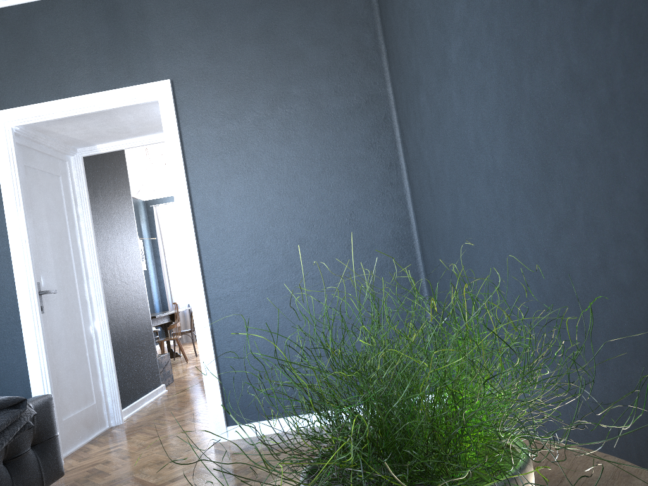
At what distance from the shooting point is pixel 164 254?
36.5 feet

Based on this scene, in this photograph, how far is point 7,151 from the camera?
356 centimetres

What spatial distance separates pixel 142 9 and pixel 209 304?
1.92 meters

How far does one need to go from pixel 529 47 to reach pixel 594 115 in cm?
31

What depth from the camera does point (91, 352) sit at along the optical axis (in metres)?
4.33

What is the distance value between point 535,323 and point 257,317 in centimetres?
225

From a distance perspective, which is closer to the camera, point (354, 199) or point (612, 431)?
point (612, 431)

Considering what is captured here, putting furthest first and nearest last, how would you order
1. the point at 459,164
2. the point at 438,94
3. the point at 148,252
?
the point at 148,252, the point at 438,94, the point at 459,164

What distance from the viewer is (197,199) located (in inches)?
139

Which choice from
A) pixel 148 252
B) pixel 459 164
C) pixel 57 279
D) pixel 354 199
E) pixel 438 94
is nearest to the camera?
pixel 459 164

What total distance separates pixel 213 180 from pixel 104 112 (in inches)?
37.8

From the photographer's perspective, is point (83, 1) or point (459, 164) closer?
point (459, 164)

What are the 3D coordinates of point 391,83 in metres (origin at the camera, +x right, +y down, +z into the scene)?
(0.42, -1.04, 3.48)

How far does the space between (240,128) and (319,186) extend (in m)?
0.63

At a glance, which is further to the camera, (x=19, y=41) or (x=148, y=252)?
(x=148, y=252)

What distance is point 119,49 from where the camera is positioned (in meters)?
3.57

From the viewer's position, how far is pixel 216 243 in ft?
11.5

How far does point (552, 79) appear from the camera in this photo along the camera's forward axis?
1.10 meters

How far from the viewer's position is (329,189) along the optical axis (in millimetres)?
3486

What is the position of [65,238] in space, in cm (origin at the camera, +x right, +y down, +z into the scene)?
(-196, -10, 425)

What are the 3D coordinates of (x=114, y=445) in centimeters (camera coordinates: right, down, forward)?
(-143, 131, 382)

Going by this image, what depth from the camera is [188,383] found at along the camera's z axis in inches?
234

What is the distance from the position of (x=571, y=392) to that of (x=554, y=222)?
0.40m
